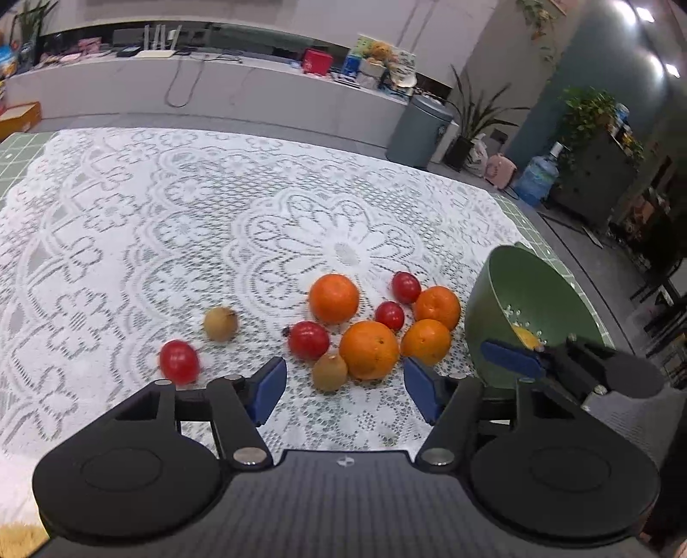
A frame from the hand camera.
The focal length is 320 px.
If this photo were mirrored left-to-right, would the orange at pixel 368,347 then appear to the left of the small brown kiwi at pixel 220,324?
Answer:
yes
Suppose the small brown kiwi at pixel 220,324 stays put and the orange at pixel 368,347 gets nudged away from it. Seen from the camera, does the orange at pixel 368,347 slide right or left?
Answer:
right
